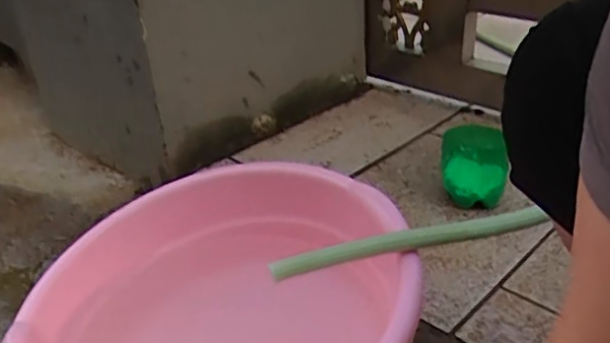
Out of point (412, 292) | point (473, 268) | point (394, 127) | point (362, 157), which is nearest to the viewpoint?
point (412, 292)

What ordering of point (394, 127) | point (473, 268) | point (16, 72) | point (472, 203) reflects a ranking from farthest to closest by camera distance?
point (16, 72) > point (394, 127) > point (472, 203) > point (473, 268)

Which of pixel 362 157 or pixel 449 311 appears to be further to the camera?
pixel 362 157

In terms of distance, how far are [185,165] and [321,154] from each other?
25.2 centimetres

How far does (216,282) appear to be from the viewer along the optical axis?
0.806 meters

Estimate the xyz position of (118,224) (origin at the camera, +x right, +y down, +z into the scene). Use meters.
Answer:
(-0.229, 0.065, 0.727)

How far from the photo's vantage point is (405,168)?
102.0 cm

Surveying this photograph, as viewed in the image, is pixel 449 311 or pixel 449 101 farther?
pixel 449 101

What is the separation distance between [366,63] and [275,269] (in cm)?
82.0

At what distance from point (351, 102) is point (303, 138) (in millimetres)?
174

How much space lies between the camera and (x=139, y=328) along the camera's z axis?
2.525ft

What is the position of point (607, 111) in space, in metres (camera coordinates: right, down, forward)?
(0.122, -0.024, 0.238)

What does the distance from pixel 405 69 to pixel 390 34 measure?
9.5cm

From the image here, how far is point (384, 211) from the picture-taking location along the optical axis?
0.643 meters

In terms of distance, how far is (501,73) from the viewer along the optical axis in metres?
1.167

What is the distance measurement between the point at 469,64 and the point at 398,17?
0.181 meters

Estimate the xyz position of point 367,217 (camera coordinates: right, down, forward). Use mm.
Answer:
(70, 51, 661)

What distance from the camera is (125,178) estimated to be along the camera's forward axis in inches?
47.43

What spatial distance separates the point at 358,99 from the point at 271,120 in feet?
0.784

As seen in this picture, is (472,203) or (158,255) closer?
(158,255)

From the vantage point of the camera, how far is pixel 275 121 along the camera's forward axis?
1.165 m

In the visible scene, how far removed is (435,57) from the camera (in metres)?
1.210

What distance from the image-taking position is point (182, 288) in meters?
0.793
